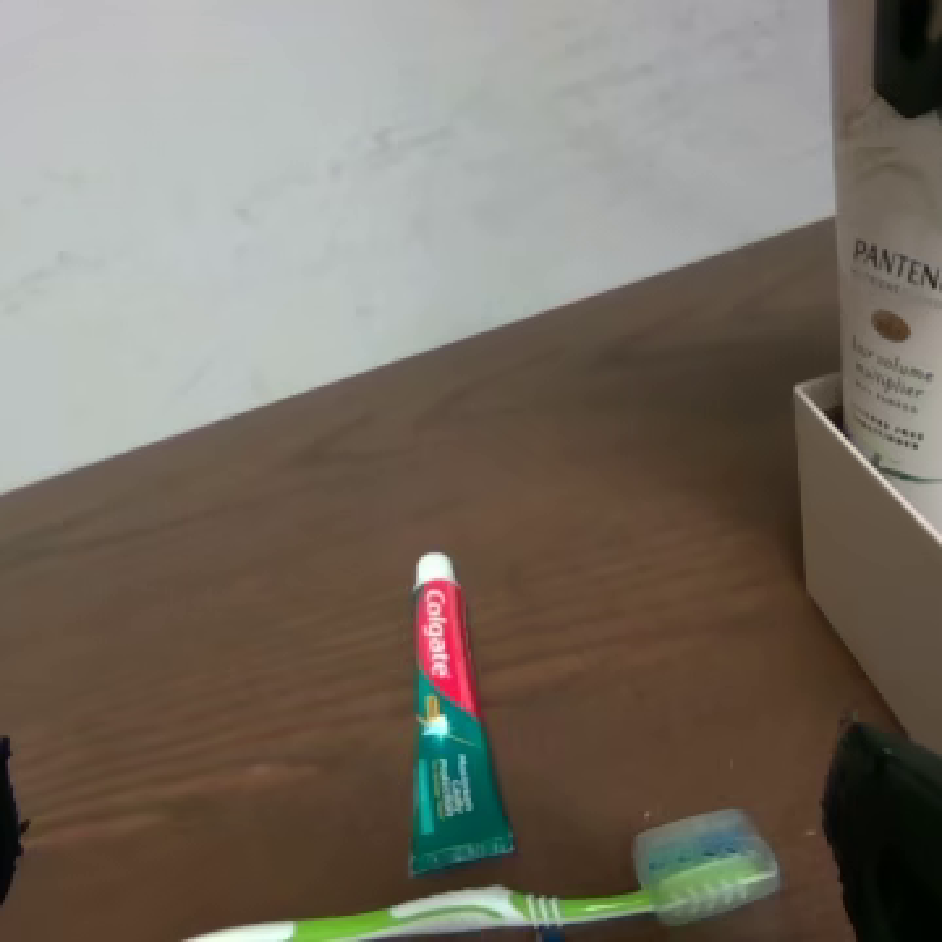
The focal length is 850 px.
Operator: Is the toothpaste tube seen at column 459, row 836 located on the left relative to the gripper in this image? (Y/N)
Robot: N
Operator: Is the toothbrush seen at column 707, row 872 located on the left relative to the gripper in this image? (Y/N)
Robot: N
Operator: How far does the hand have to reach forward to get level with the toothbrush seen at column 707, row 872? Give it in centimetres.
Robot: 9.1 centimetres
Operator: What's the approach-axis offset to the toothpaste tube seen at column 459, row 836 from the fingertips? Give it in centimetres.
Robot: 12.4 centimetres
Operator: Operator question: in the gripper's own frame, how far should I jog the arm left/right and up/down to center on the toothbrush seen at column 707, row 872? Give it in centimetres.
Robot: right by 8.5 centimetres; down by 13.1 centimetres
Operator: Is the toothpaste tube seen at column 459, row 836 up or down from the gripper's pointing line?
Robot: down
